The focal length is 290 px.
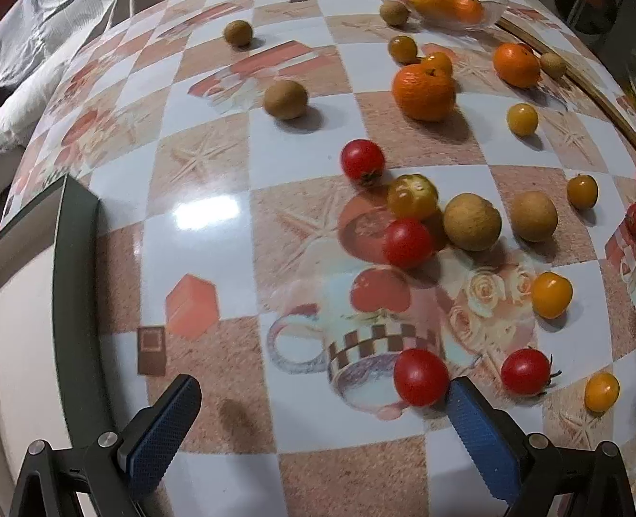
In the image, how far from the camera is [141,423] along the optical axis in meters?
0.07

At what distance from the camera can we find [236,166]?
153mm

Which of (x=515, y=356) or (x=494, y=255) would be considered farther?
(x=494, y=255)

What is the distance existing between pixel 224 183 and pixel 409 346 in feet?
0.41

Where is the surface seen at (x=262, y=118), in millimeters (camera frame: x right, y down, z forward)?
(-33, -86, 163)

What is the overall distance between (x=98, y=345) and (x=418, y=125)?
0.730 feet

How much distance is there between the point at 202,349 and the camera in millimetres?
124

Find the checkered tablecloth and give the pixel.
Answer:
(204,234)

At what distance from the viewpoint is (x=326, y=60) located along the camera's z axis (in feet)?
0.58

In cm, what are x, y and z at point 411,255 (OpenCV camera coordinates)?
(3.7, -0.2, 11.5)

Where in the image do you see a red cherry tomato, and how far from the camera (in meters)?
[421, 376], 0.097 meters

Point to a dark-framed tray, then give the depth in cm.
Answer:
(75,253), 12.6 cm

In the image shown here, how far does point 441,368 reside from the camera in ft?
0.32

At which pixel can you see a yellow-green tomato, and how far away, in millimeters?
[412, 198], 117 millimeters

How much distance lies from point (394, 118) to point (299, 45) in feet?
0.36

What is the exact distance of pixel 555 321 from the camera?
0.367ft

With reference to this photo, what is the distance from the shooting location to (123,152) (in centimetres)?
17.1

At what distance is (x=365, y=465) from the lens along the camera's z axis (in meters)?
0.10

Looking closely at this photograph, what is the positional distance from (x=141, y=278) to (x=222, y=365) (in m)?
0.07

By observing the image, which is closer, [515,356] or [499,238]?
[515,356]

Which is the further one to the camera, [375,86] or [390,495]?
[375,86]

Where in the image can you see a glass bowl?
(493, 11)
